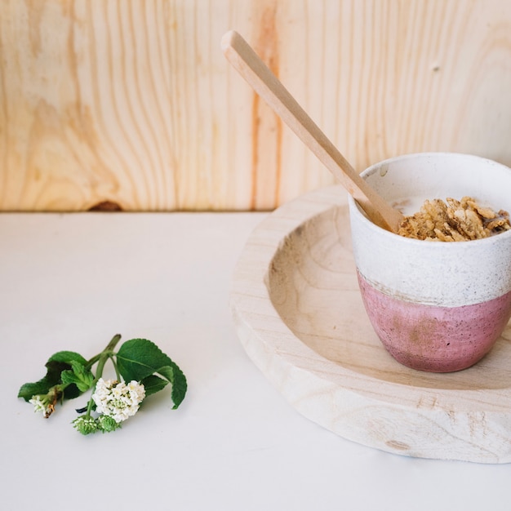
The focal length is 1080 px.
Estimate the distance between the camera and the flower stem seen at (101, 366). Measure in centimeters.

53.0 cm

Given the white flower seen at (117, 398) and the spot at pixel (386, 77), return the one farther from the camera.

the spot at pixel (386, 77)

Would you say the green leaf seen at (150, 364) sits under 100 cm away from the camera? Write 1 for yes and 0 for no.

1

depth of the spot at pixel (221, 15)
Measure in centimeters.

59.5 cm

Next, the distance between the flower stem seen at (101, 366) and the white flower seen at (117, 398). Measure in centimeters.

3.3 cm

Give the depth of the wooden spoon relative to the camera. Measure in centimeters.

48.0 cm

